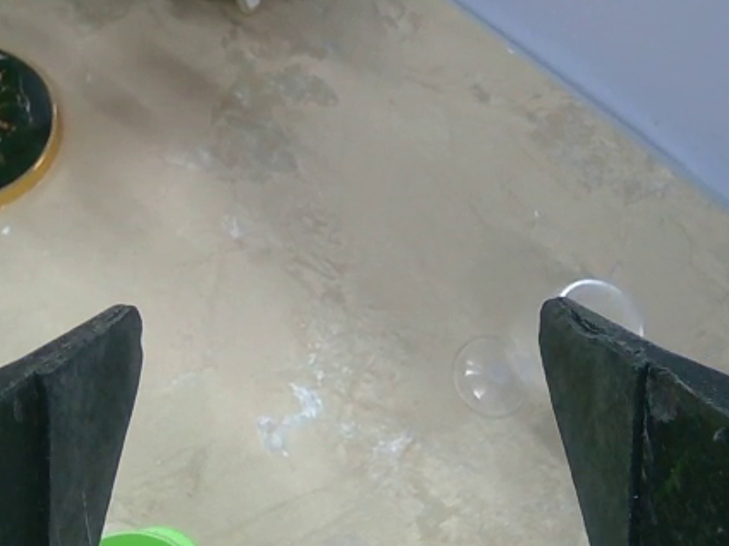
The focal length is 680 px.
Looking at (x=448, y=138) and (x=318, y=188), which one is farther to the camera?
(x=448, y=138)

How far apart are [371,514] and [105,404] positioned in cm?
43.7

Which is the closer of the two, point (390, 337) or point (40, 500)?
point (40, 500)

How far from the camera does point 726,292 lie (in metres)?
0.66

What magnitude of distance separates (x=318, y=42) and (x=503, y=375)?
0.36m

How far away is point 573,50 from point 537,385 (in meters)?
0.35

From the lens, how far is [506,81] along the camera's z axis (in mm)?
688

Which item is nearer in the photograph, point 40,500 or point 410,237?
point 40,500

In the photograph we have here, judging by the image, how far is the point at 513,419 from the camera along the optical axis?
57.7 cm

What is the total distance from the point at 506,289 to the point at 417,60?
9.76 inches

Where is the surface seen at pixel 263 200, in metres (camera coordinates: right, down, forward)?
(-0.089, -0.065, 0.590)

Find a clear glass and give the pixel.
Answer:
(494,375)

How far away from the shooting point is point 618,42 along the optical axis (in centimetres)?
65.0

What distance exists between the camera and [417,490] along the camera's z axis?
0.54 metres

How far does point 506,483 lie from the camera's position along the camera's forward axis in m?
0.56

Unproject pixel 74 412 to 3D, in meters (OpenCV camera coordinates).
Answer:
(-0.048, 0.023, 0.111)

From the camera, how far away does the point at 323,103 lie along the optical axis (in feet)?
2.08

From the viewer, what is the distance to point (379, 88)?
2.141ft
